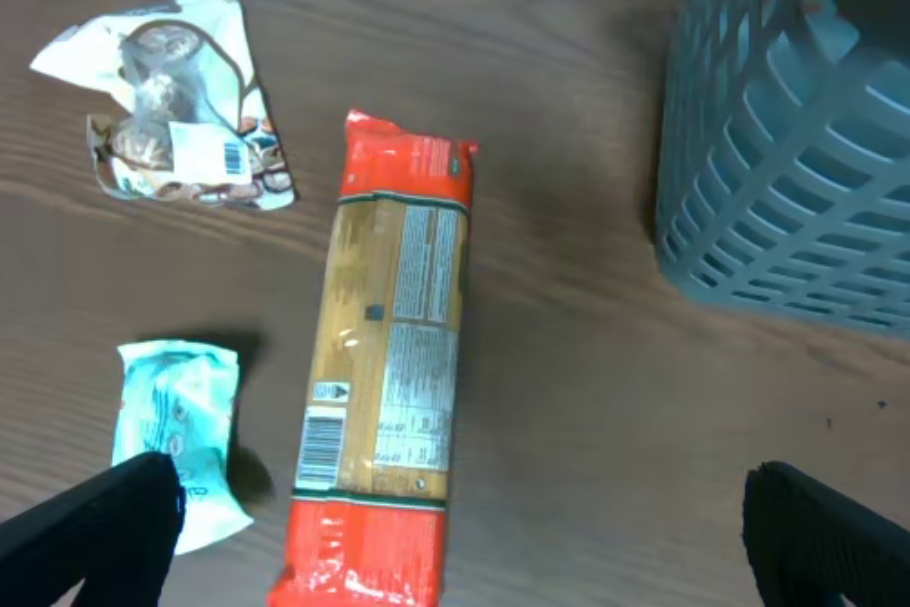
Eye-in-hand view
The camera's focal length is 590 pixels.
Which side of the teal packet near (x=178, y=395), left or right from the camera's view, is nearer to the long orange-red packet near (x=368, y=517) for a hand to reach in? right
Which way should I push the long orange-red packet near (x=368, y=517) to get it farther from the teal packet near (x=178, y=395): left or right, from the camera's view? right
